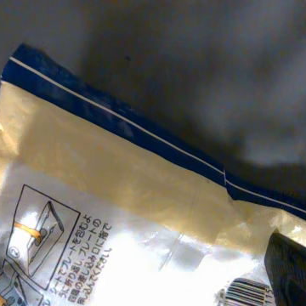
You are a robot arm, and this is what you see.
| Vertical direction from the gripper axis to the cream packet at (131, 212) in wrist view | up |
